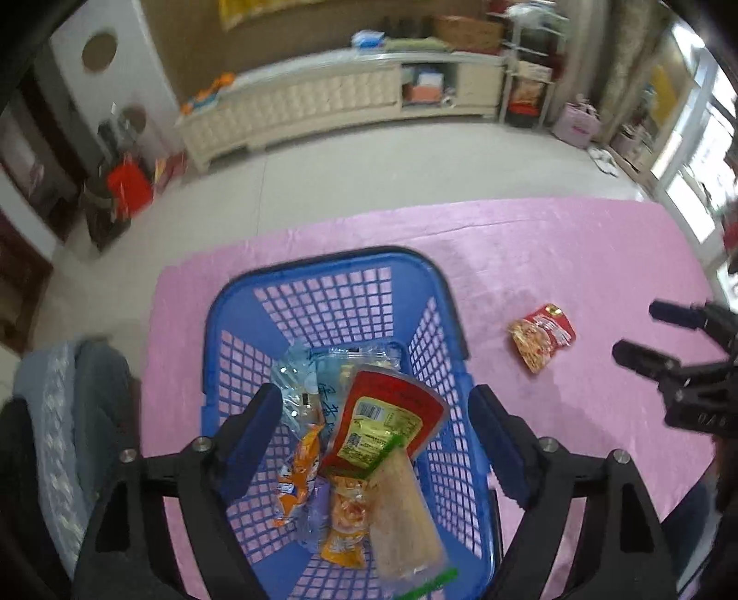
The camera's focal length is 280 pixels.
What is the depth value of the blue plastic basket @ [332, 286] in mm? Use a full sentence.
Seen from the camera, the blue plastic basket @ [332, 286] lies at a depth of 209 mm.
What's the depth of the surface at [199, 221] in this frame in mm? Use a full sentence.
Relative to the camera, the surface at [199, 221] sits at a depth of 1040 mm.
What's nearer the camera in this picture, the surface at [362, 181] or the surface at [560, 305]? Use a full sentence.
In the comparison between the surface at [362, 181] and the surface at [560, 305], the closer to the camera is the surface at [560, 305].
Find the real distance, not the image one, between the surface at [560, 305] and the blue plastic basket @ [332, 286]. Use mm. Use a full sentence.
The straight-line distance between the surface at [560, 305] and the blue plastic basket @ [332, 286] is 276 mm.
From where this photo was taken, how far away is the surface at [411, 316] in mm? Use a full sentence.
Looking through the camera, the surface at [411, 316] is about 231 mm away.
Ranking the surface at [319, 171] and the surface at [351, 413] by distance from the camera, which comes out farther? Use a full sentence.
Ranking the surface at [319, 171] and the surface at [351, 413] by depth, the farther comes out as the surface at [319, 171].
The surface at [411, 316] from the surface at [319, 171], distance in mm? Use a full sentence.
A string stretched from the surface at [411, 316] to the surface at [319, 171] would measure 1082 mm.
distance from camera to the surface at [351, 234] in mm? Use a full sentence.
The surface at [351, 234] lies at roughly 358 mm from the camera.
